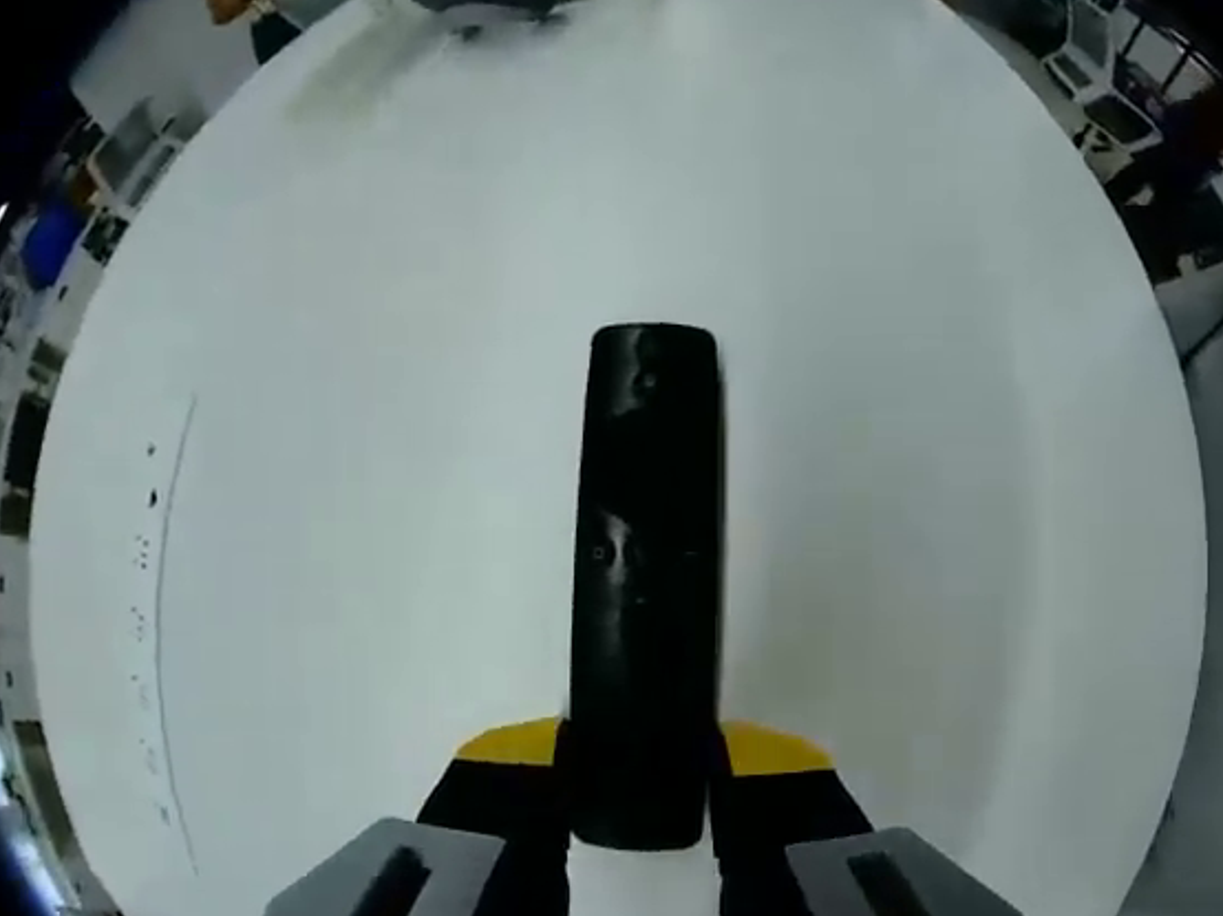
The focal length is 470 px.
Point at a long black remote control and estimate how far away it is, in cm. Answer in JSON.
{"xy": [641, 722], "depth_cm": 10.6}
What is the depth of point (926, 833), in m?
0.111
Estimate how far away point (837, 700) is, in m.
0.125
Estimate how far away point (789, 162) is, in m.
0.167
